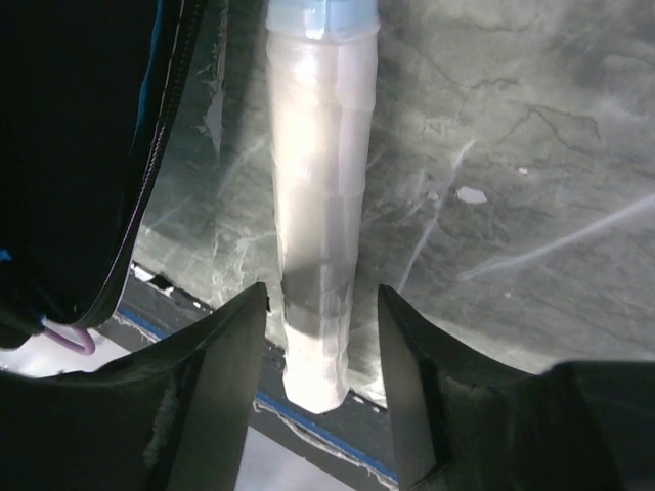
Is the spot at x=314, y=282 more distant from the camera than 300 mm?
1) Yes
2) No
2)
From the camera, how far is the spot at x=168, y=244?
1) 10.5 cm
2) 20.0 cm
2)
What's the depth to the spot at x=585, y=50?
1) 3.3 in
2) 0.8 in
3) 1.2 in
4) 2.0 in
1)
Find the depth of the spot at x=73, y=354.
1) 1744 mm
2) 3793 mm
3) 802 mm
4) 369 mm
4)
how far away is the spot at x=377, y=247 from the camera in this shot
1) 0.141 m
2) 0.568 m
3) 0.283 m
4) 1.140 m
1)
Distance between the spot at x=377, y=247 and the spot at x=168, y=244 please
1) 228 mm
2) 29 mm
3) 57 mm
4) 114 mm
4)
